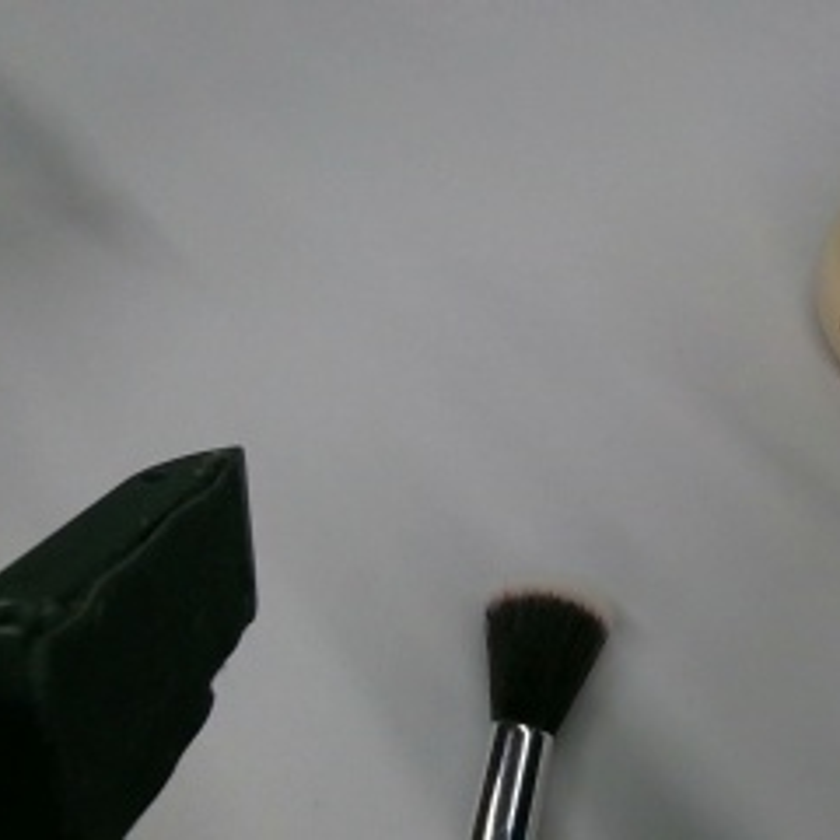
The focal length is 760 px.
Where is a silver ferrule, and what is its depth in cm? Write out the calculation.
Location: (519, 743)
Edge pixels: (485, 779), (540, 789)
Apparent size = sqrt((540 - 485)**2 + (789 - 779)**2) = 56 px
Physical size ~ 1.1 cm
Distance = focal length * physical size / apparent size = 760 * 1.1 / 56 = 14.9 cm
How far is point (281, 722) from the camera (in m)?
0.170
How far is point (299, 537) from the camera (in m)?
0.197
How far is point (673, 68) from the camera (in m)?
0.304
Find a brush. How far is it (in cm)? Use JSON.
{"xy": [547, 631], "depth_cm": 16.3}
